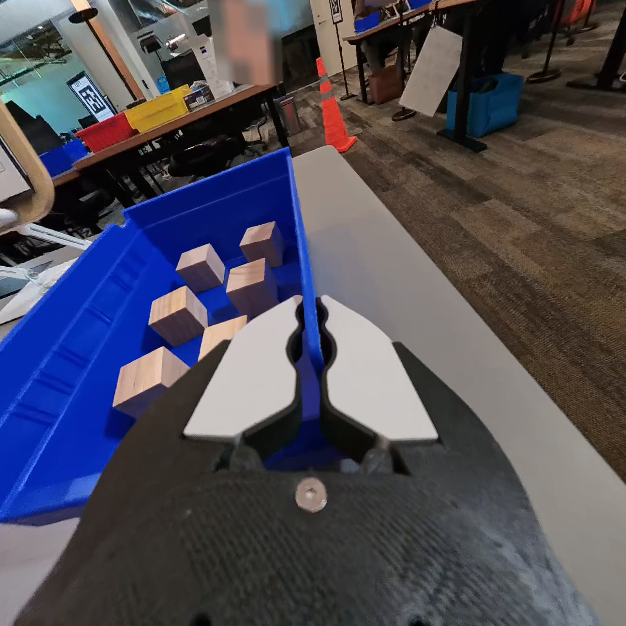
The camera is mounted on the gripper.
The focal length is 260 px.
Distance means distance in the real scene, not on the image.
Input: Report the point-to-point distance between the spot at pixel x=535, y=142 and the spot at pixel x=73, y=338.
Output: 2.45 meters
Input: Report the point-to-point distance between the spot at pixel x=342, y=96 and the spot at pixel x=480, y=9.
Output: 3.39 meters
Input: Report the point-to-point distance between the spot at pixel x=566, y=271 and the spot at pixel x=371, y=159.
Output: 1.76 meters
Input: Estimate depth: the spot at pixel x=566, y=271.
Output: 1.01 meters
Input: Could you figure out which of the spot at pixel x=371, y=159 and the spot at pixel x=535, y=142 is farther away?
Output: the spot at pixel x=371, y=159
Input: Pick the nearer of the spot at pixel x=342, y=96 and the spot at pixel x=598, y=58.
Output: the spot at pixel x=598, y=58
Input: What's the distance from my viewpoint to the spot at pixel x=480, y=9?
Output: 1.44 meters
